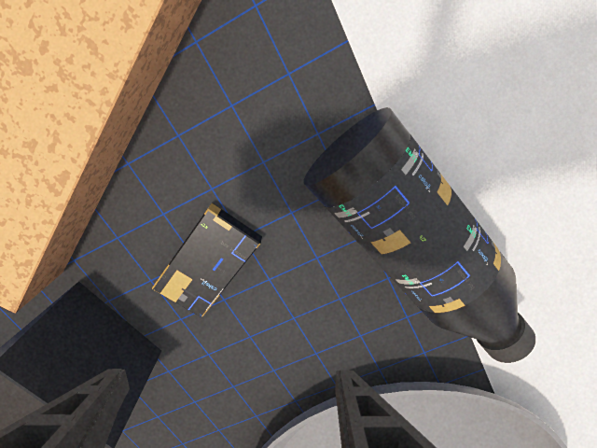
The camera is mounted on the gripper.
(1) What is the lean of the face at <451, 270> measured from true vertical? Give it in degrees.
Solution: 87
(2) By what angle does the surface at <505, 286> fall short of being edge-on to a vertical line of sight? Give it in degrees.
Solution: 51
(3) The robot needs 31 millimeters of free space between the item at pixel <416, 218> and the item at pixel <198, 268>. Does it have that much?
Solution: yes
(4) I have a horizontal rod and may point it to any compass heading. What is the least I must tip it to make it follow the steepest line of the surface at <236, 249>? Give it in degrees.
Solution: 0
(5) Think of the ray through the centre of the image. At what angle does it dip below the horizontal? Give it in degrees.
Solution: 67
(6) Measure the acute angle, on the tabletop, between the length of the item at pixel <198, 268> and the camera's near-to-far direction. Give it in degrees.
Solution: 37
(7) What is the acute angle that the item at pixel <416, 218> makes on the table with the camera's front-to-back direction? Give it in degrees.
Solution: 42
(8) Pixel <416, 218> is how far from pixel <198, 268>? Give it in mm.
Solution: 132
